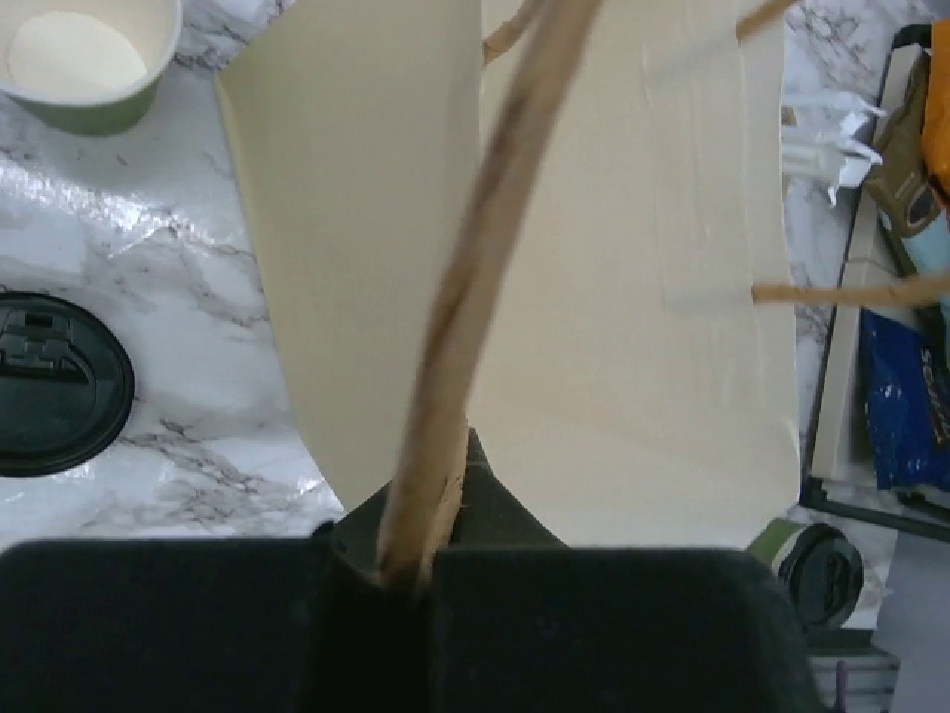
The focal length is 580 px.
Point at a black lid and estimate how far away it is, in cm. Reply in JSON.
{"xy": [67, 379], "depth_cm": 30.1}
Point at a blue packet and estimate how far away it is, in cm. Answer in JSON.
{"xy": [906, 372], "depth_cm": 58.5}
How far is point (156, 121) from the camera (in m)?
0.318
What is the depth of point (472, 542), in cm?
7.7
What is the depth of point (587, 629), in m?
0.031
